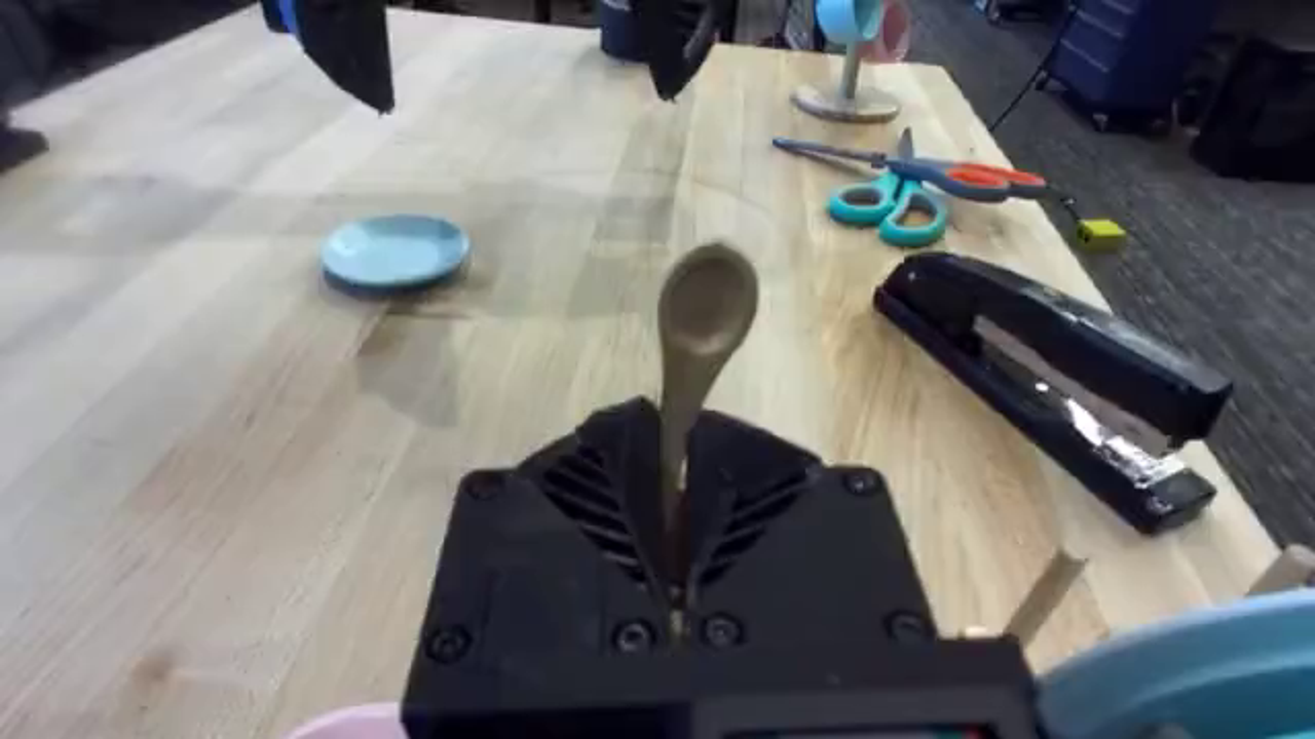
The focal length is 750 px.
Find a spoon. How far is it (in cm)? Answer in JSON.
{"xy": [720, 315], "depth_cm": 17.4}
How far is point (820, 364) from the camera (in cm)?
38.3
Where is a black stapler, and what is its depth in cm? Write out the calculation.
Position in the image: (1098, 391)
Edges: (1017, 425), (1110, 316)
Size in pixels = sqrt((1110 - 1017)**2 + (425 - 316)**2) = 143 px
Real size ~ 6.3 cm
Distance from the camera = focal length * real size / size in pixels = 750 * 6.3 / 143 = 33.0 cm
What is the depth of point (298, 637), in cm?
24.4
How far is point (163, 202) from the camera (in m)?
0.468
